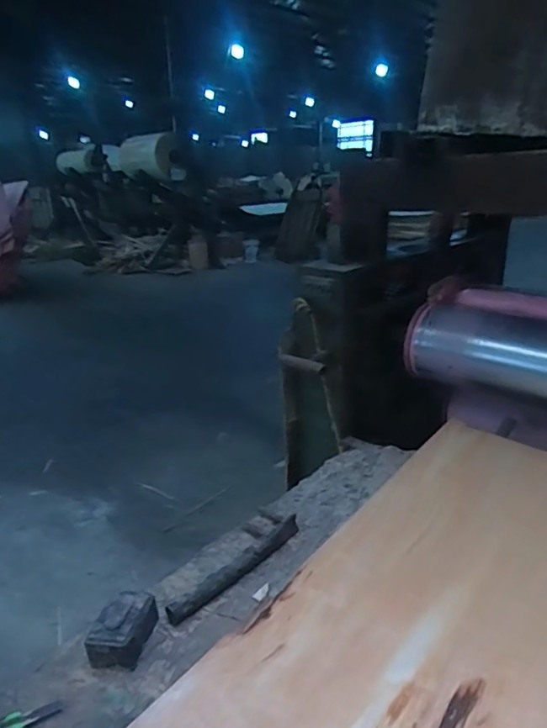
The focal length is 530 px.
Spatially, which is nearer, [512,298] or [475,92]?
[475,92]

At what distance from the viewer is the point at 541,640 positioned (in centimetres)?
73.0

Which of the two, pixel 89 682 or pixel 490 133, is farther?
pixel 490 133

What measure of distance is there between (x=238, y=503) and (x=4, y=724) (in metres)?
1.67

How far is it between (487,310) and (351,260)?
0.37 metres

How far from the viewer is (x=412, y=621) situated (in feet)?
2.59

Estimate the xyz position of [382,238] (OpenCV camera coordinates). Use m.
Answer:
(0.288, -0.333, 1.392)

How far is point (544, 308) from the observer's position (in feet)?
4.32

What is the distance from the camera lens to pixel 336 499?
1.17m

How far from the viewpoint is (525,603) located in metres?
0.80

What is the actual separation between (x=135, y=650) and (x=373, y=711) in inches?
15.06

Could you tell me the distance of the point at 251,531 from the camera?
110.3 centimetres

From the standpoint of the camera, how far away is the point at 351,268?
1.37 meters

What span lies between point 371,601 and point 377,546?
0.401 feet

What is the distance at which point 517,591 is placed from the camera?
2.703ft

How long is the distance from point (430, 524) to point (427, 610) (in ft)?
0.70

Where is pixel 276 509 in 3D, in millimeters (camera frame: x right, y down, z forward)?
(7, 324, 1174)

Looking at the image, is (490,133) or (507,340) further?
(507,340)

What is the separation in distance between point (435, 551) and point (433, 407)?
71.3 cm

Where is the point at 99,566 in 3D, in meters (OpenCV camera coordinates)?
(-0.675, 0.786, 2.044)

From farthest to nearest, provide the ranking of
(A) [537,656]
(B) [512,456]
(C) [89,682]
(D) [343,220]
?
(D) [343,220] > (B) [512,456] > (C) [89,682] > (A) [537,656]

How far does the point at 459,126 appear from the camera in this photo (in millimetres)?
1191

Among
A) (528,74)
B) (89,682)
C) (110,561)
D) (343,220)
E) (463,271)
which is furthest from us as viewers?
(110,561)
